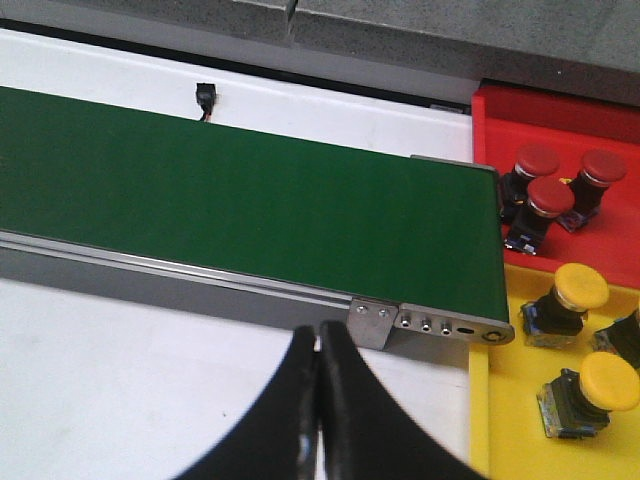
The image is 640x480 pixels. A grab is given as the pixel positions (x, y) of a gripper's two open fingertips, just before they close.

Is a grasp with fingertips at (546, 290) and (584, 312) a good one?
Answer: No

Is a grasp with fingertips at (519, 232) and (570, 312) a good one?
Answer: No

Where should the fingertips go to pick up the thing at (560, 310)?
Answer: [[546, 266], [580, 347]]

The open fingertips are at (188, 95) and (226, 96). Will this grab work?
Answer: Yes

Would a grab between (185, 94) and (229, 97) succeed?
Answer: Yes

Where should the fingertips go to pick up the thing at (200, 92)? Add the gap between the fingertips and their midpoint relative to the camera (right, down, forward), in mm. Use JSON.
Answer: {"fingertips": [[188, 101], [226, 97]], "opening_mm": 42, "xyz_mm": [-125, -147, 564]}

